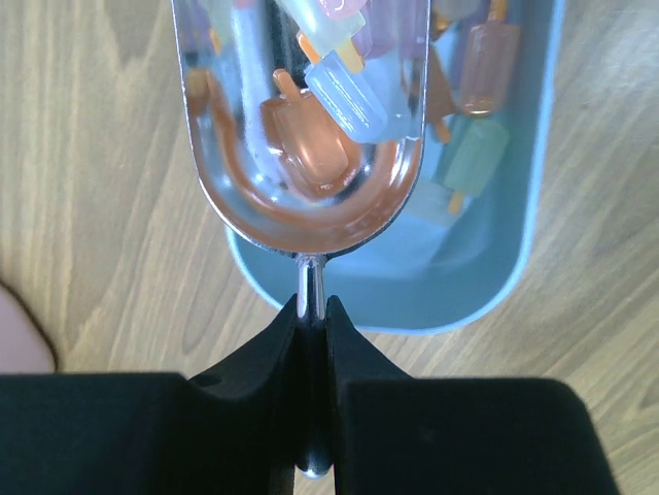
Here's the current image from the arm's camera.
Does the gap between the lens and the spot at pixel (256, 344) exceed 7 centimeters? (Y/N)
Y

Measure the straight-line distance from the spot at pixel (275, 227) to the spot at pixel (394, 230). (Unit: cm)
approximately 7.9 centimeters

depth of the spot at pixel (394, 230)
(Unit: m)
approximately 0.174 meters

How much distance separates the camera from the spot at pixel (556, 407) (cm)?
approximately 3.3 centimeters

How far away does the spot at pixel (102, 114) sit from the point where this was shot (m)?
approximately 0.186 meters

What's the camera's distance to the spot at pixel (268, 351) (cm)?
approximately 9.3 centimeters

